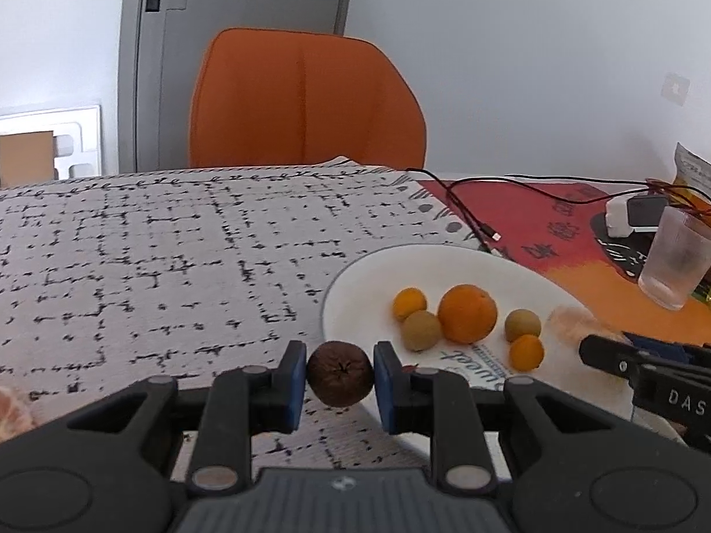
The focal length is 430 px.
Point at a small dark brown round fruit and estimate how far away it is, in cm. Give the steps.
Pixel: (339, 373)
Opposite edges: (325, 342), (353, 404)
Span in the image = sqrt((353 - 325)^2 + (404 - 342)^2) = 68 px
Actual span ≈ 2.1 cm
Distance from the camera = focal length * actual span / span in the image = 430 * 2.1 / 68 = 13.3 cm
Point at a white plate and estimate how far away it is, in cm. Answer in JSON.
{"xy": [364, 286], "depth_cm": 28.2}
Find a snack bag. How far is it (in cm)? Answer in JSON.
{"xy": [707, 176], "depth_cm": 48.8}
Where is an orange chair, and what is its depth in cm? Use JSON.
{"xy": [306, 100], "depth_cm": 77.5}
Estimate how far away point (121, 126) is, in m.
1.42
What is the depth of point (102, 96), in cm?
134.0
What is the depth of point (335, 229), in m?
0.40
